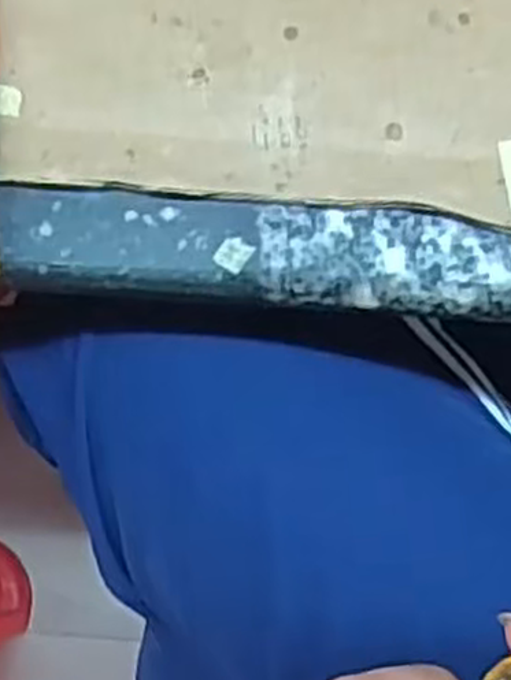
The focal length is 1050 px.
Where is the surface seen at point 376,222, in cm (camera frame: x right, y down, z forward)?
(3.2, -3.0, 27.6)

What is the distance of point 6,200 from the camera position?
285mm

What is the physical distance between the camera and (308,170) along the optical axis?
0.274 meters

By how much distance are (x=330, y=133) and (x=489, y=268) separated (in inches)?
2.11

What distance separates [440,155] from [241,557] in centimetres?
13.0

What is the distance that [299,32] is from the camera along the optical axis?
0.918 ft

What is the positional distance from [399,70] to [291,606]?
0.153 m

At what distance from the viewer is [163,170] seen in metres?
0.276

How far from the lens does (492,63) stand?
10.78 inches

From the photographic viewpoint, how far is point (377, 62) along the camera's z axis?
27.7 centimetres

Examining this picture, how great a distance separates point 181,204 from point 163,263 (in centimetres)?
1.6

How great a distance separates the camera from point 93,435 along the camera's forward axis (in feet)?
1.089

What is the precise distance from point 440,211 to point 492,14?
0.053 m

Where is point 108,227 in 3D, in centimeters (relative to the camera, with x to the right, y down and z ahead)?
(-3.8, -2.9, 28.1)

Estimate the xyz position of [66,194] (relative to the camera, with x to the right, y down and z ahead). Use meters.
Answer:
(-0.049, -0.038, 0.284)

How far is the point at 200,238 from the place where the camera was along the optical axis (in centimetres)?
27.8

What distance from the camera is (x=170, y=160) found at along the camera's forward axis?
0.908 ft
